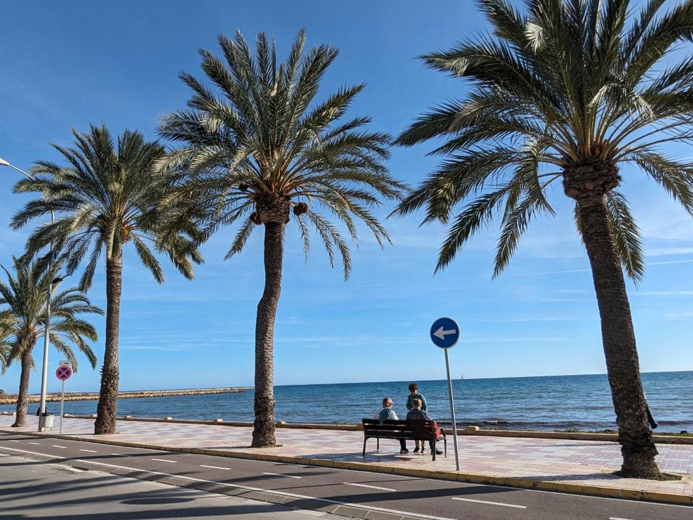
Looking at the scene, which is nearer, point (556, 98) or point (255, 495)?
point (255, 495)

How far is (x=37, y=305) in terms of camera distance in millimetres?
27776

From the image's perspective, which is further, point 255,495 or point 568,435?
point 568,435

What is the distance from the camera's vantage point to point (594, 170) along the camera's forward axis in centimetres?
1040

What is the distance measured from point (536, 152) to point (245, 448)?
10694mm

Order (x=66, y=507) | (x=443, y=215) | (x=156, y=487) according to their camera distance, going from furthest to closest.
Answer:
(x=443, y=215)
(x=156, y=487)
(x=66, y=507)

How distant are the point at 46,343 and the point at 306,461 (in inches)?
679

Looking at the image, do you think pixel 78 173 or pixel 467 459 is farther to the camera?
pixel 78 173

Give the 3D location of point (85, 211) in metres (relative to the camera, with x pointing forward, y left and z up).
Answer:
(18.37, 9.47, 1.74)

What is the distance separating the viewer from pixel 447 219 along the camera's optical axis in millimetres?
13058

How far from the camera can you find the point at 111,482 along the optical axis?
30.0 feet

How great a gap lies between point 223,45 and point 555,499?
558 inches

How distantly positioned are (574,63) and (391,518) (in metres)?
8.50

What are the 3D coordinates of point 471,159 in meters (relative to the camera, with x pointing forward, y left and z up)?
(11.91, -2.71, 2.19)

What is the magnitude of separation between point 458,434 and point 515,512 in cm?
1142

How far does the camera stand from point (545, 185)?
41.0ft

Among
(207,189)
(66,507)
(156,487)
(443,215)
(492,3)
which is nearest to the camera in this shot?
(66,507)

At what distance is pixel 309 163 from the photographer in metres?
15.7

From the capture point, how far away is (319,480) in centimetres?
947

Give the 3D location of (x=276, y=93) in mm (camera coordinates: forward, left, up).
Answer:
(15331, 2055, 4778)

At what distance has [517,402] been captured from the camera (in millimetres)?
51738

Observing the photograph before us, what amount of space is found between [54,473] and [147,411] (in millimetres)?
60254

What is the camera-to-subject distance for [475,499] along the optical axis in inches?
304
